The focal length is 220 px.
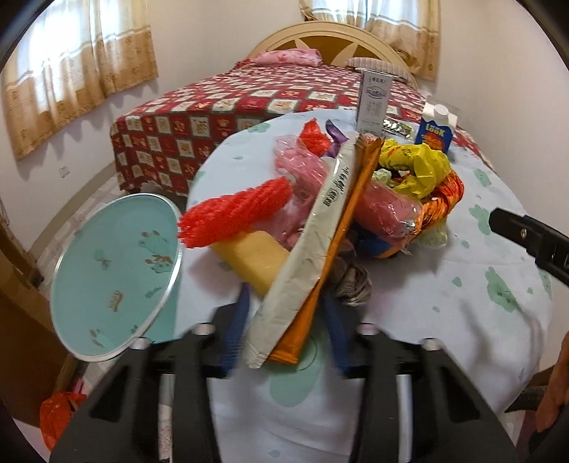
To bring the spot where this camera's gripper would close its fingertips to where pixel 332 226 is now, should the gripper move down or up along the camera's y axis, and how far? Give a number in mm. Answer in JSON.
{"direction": "up", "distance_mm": 39}

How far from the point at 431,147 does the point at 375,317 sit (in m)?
0.378

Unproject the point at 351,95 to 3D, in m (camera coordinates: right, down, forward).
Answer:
(0.219, -0.452, 0.589)

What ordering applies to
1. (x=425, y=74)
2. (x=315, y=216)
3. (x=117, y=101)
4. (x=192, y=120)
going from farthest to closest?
(x=425, y=74)
(x=117, y=101)
(x=192, y=120)
(x=315, y=216)

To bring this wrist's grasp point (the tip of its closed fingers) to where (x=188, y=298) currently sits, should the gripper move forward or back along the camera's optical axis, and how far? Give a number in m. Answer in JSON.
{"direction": "forward", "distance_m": 0.022}

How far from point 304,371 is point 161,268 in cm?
33.8

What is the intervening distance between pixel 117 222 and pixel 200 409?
12.81 inches

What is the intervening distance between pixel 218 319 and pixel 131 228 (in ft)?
0.948

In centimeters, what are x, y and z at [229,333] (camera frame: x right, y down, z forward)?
(-2.2, 3.9, 7.9)

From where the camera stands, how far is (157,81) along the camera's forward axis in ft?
5.144

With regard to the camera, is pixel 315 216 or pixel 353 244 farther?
pixel 353 244

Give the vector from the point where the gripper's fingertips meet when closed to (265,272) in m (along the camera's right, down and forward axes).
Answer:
(-0.012, -0.010, 0.006)

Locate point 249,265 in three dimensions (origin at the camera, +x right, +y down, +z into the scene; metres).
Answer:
(-0.023, 0.020, 0.140)

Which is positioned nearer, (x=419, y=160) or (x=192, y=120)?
(x=419, y=160)

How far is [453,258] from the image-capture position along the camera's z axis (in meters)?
0.178

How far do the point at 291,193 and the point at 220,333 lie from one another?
0.139 meters

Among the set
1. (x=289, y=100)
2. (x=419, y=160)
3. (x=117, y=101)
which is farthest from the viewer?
(x=117, y=101)

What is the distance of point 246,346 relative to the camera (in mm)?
105

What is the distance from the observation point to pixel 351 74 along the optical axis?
130.9 centimetres

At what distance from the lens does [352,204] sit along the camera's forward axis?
11.2 centimetres

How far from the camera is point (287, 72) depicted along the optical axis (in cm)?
120.3

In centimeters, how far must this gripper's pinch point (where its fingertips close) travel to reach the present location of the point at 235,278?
4.7

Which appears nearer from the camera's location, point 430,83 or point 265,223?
point 265,223

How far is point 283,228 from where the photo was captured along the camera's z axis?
0.592 ft

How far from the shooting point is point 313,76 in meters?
1.034

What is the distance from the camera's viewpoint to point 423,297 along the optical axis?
150 mm

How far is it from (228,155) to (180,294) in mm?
210
